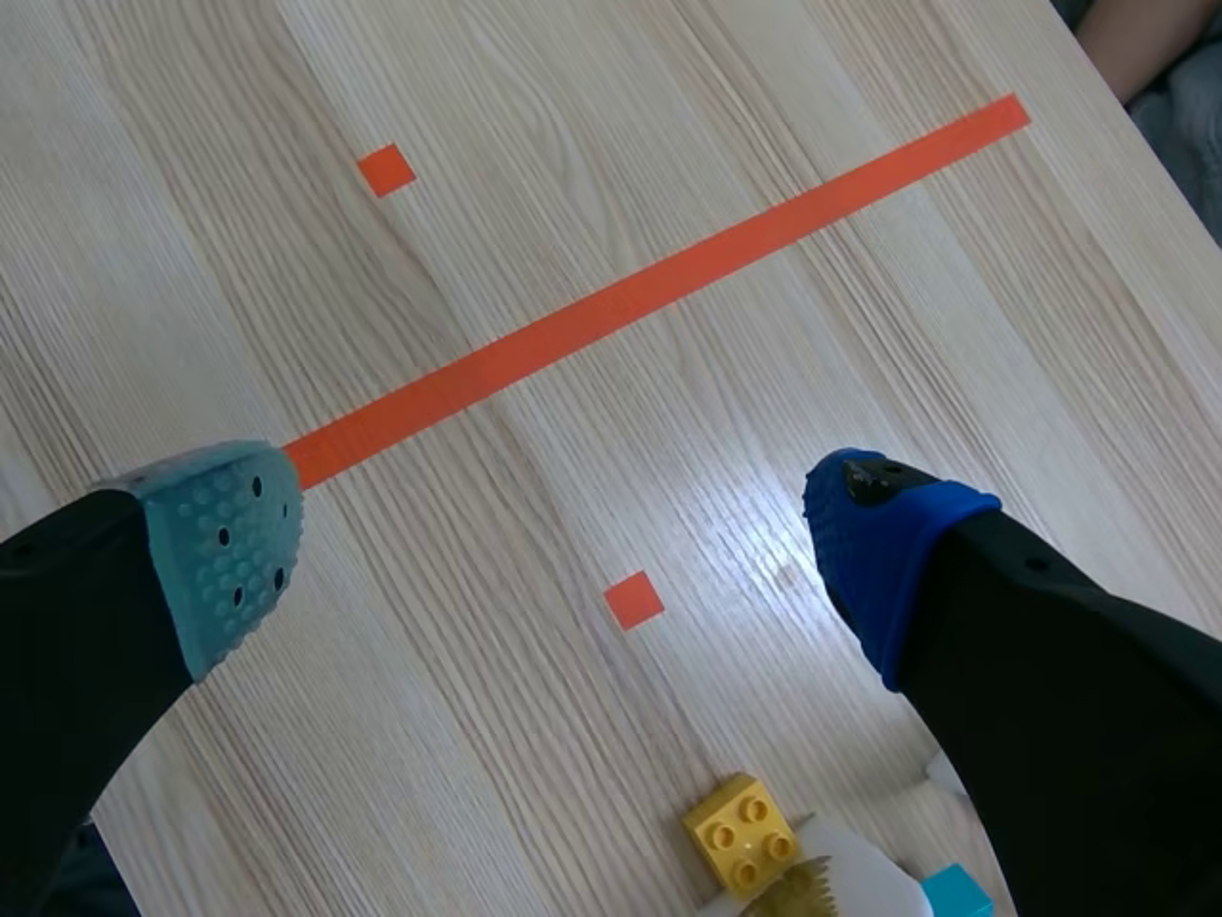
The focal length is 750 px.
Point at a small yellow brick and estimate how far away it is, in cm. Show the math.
Position in the image: (739, 831)
Opposite edges: (706, 860), (778, 812)
Span in the image = sqrt((778 - 706)**2 + (860 - 812)**2) = 87 px
True span ~ 3.3 cm
Distance = focal length * true span / span in the image = 750 * 3.3 / 87 = 28.4 cm
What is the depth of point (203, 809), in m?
0.270
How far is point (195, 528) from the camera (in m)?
0.097
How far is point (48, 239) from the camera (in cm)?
30.0
